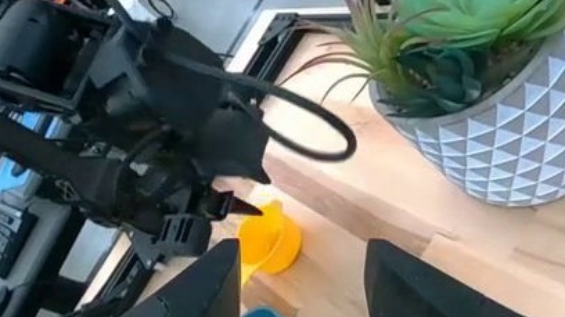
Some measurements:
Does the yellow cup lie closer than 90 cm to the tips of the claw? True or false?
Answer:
true
